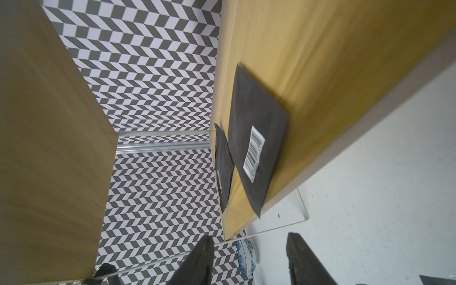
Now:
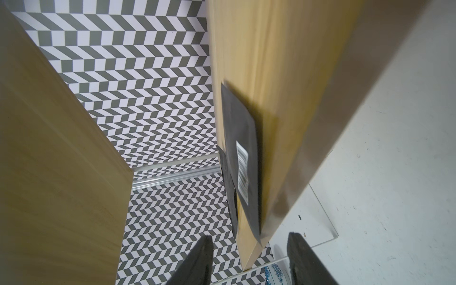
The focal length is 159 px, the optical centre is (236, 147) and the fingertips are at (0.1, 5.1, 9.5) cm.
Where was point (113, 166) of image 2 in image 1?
[98, 128]
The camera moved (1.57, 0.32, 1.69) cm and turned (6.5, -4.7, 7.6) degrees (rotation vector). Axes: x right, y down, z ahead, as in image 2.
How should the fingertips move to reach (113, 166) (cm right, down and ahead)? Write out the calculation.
Same point in image 1: (98, 128)
Lens distortion: small
With the camera's turn undone = (98, 128) rotated by (-6.5, 4.7, -7.6) degrees = (119, 163)
Shift in x = 119 - 113 = 6 px, too small to triangulate
Estimated depth ≈ 24.8 cm
Right of the camera ≈ -19.3 cm
Down from the camera ≈ 2.8 cm
From the fingertips = (right, down, depth) - fingertips = (-19.3, 2.8, 24.8) - (0.1, 5.1, 9.5) = (-19.4, -2.3, 15.3) cm
Between the fingers? no
